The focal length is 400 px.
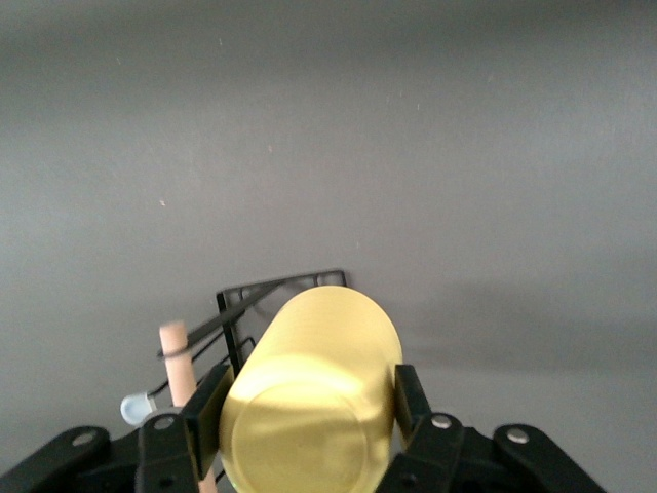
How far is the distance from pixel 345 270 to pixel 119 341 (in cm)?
27.1

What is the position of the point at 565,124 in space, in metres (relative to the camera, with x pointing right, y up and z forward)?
(0.191, 0.101, 0.321)

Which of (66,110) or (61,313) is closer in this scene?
(66,110)

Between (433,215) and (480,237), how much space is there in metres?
0.04

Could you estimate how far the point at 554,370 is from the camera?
34.8 centimetres

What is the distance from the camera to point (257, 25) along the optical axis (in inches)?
14.30

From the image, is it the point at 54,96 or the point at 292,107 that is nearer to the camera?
the point at 292,107

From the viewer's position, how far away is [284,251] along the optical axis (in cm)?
38.6

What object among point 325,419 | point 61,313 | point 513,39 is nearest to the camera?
point 325,419

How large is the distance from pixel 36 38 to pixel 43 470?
1.589 ft

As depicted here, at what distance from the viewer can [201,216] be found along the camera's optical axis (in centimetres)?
40.0

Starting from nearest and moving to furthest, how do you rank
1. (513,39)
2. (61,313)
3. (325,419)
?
(325,419), (513,39), (61,313)

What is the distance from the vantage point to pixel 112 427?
1.509 feet

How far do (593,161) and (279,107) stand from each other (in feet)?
0.90

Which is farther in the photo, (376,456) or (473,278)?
(473,278)

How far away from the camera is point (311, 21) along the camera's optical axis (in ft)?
1.16

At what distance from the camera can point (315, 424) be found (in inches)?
4.70

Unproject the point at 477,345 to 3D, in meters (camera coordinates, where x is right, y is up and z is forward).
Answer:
(0.133, -0.089, 0.359)

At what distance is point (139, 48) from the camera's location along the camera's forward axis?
15.37 inches

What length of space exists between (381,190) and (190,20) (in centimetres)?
24.5

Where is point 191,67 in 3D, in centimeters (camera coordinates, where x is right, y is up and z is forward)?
(-13.5, 17.5, 38.2)

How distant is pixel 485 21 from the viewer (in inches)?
12.74

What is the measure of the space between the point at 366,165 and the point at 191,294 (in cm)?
22.3
